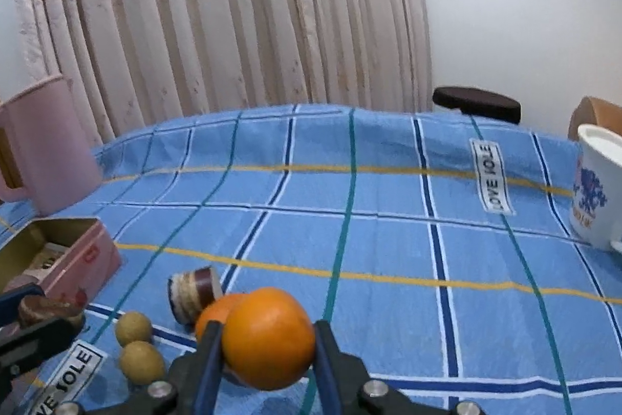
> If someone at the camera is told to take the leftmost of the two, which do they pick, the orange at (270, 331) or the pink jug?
the pink jug
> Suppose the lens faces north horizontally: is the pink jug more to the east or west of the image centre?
west
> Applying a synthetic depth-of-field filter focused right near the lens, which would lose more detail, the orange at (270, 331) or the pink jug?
the pink jug
